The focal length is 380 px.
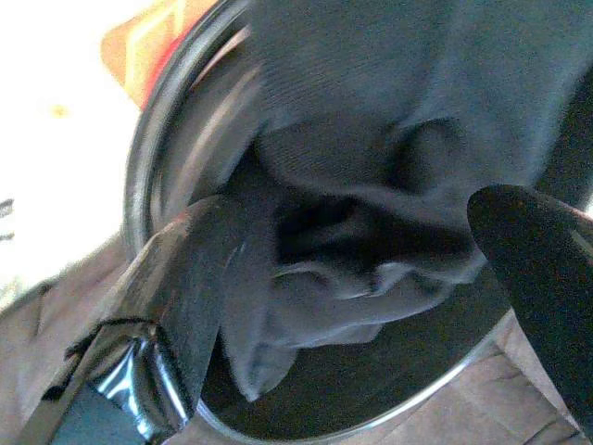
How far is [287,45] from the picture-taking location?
85mm

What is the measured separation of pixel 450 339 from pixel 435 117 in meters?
0.28

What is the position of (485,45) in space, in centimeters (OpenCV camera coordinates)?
(5.3, -4.7, 10.4)

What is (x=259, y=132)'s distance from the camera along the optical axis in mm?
98

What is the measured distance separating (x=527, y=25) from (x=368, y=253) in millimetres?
86

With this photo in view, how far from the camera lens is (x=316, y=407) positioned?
0.950ft

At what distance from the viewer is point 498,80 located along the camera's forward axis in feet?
0.37

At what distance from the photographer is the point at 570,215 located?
0.254ft

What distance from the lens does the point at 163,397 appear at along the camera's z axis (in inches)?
2.44

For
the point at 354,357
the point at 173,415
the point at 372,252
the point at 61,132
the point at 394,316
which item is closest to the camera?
the point at 173,415

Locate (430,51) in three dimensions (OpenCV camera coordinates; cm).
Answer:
(3.4, -4.2, 9.4)

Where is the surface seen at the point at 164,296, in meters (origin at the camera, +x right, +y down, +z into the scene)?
(-0.022, 0.013, 0.062)

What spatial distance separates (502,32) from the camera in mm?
103

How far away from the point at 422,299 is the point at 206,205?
12.5cm

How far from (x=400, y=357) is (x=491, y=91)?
271 mm

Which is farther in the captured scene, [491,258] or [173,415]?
[491,258]

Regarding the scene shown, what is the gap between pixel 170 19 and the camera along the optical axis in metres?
0.34

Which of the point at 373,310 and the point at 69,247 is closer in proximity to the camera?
the point at 373,310

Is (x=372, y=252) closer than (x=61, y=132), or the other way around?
(x=372, y=252)

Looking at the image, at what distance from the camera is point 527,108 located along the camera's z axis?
0.12 metres

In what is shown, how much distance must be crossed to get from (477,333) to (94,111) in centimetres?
76.6

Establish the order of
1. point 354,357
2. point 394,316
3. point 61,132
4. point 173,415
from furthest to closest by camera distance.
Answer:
point 61,132, point 354,357, point 394,316, point 173,415

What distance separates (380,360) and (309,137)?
0.28m
